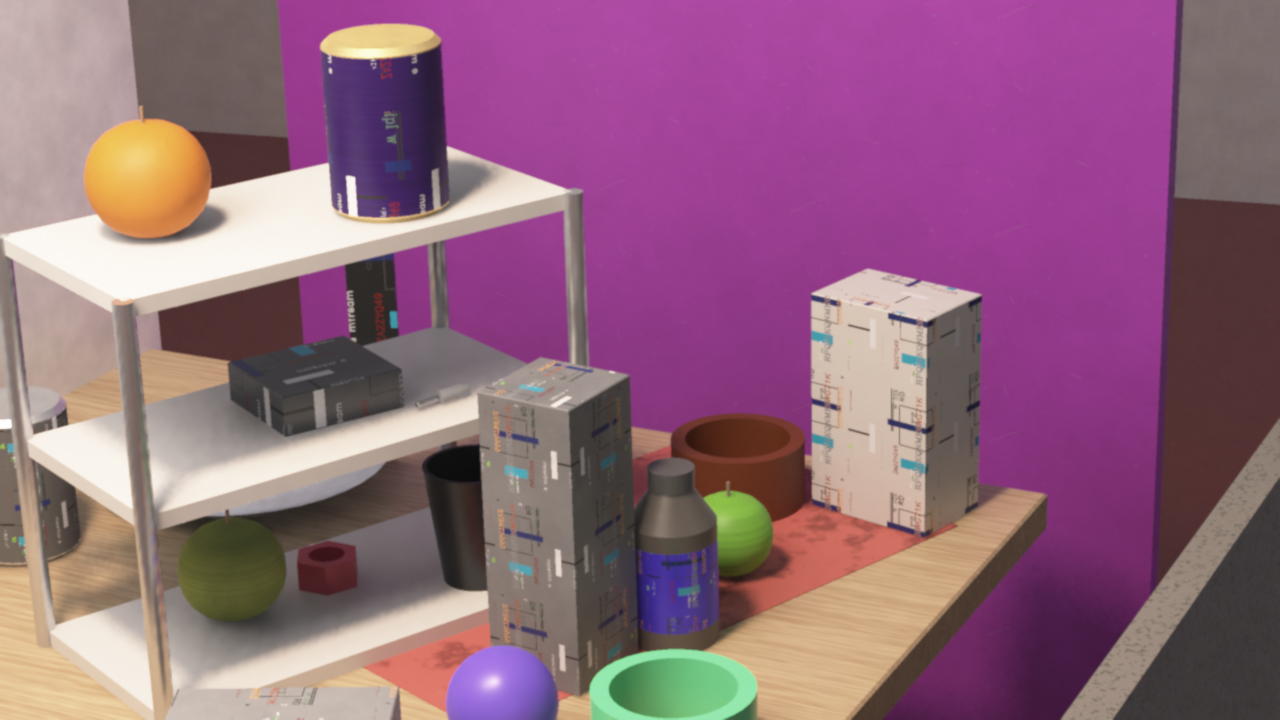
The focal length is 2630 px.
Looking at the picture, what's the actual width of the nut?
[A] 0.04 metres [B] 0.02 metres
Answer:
[A] 0.04 metres
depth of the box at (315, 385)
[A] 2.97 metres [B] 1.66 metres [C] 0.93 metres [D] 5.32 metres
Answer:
[B] 1.66 metres
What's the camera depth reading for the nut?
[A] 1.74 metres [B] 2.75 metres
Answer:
[A] 1.74 metres
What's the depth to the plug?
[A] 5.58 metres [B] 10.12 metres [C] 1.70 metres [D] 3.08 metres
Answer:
[C] 1.70 metres
